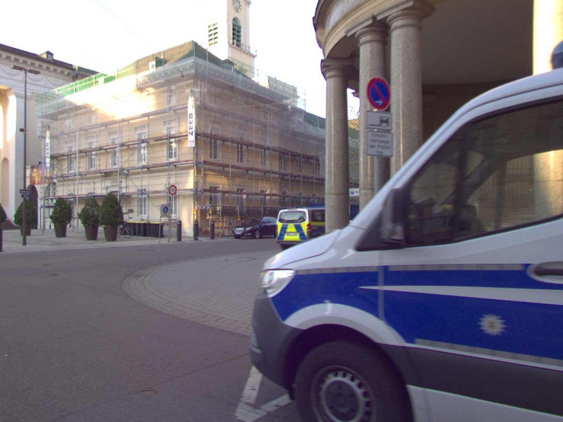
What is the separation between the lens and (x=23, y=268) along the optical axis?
12.8 meters

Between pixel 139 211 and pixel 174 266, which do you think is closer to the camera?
pixel 174 266

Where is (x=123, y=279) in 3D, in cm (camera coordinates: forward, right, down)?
(1127, -414, 173)

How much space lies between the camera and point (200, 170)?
3274cm

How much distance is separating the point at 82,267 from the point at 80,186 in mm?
28155

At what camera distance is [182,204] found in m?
32.7

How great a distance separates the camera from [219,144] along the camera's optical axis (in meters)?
34.6

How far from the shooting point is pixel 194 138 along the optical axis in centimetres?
3084

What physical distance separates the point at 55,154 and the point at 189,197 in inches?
1088

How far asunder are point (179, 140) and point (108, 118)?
946 cm

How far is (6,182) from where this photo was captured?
4854cm

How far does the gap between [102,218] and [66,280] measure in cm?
1722

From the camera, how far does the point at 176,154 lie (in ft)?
108

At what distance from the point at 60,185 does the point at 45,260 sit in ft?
99.1

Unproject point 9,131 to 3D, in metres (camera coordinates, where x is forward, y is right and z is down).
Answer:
(47.07, -30.67, -8.68)

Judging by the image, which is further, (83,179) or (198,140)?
(83,179)

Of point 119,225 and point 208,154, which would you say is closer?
point 119,225

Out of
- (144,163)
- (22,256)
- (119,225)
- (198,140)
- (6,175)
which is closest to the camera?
(22,256)

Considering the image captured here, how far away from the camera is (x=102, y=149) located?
3653cm

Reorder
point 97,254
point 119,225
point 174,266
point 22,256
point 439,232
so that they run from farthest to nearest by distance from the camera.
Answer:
point 119,225, point 97,254, point 22,256, point 174,266, point 439,232

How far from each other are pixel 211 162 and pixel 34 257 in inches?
741

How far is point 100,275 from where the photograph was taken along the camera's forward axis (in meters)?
11.8

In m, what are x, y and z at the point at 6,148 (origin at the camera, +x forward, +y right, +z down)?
(47.54, -31.25, -6.92)
